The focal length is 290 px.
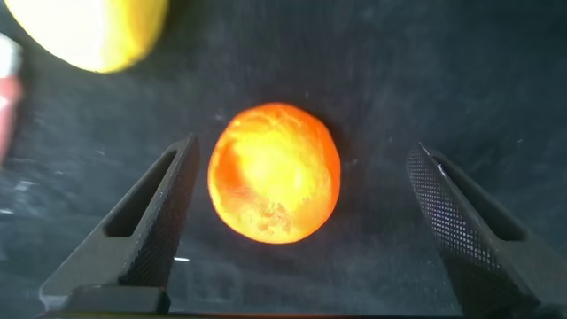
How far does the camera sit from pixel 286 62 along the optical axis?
0.168 m

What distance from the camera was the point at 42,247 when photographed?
0.854ft

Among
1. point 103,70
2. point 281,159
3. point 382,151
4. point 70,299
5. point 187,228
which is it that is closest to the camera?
point 70,299

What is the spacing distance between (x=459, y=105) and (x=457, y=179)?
91mm

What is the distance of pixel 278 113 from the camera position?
145mm

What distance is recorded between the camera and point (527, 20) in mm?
146

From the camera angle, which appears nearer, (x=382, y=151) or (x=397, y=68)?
(x=397, y=68)

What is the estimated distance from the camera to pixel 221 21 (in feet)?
0.530

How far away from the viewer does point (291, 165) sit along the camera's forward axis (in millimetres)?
129

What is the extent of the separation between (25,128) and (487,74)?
12.05 inches

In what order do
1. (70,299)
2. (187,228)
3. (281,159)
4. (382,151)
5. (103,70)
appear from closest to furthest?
(70,299) < (281,159) < (103,70) < (382,151) < (187,228)

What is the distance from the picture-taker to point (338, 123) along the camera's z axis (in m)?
0.181

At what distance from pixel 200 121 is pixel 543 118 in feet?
0.682

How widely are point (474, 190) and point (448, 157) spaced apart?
10.0cm

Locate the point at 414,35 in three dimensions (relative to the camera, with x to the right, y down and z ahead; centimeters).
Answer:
(7.2, -6.9, 15.4)

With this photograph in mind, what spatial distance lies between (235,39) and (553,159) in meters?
0.207

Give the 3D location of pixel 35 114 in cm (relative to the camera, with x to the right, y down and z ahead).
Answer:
(-17.4, -3.4, 20.1)

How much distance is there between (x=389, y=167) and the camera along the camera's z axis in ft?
0.625

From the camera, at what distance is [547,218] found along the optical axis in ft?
0.638

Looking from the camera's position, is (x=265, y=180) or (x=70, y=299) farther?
(x=265, y=180)

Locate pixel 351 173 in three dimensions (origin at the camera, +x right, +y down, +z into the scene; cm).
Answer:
(4.7, 0.7, 19.6)

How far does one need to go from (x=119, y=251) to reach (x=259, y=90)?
4.95 inches

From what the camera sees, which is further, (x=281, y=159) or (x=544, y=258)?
(x=281, y=159)
